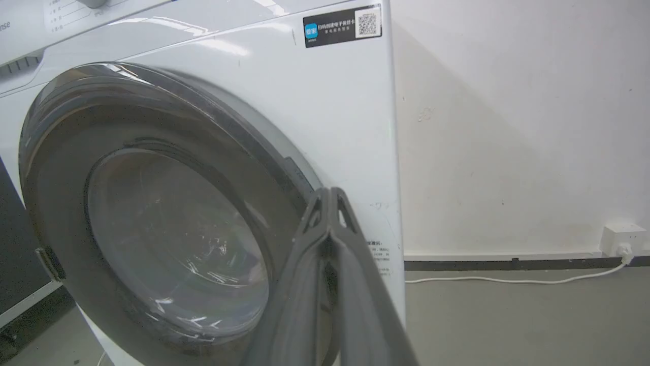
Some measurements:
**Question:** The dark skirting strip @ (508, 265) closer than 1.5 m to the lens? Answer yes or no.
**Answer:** yes

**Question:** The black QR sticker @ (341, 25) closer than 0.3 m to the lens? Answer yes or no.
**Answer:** yes

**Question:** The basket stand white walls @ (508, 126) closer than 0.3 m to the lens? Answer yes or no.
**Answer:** no

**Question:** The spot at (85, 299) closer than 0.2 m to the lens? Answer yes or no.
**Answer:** no

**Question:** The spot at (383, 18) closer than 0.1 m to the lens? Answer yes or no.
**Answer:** no

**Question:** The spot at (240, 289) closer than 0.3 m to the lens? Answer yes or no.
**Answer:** no

